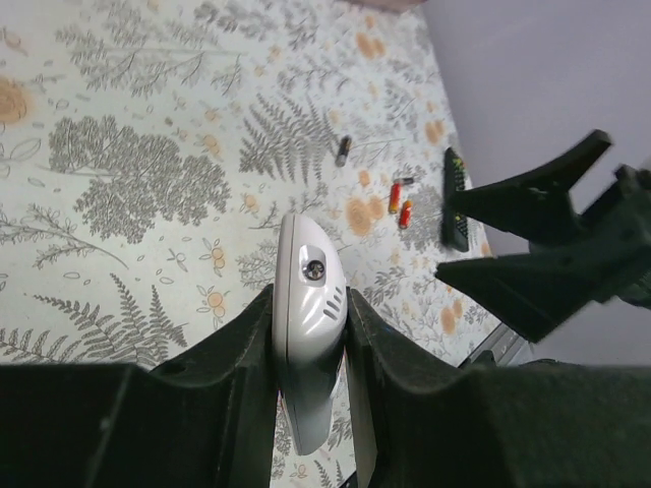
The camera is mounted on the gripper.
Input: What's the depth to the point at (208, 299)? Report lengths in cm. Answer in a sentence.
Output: The z-distance from the camera to the point at (208, 299) is 30.2cm.
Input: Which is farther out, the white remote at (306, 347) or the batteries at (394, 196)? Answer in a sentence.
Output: Looking at the white remote at (306, 347) and the batteries at (394, 196), the one further back is the batteries.
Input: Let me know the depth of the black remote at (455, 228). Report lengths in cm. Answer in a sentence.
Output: The black remote at (455, 228) appears at a camera distance of 59.1cm.
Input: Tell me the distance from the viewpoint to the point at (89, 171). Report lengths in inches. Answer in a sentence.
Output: In camera coordinates, the point at (89, 171) has a depth of 10.2in.
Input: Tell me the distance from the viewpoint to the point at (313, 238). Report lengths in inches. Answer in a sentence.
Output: In this image, the depth of the point at (313, 238) is roughly 4.4in.
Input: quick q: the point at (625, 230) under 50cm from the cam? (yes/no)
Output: Yes
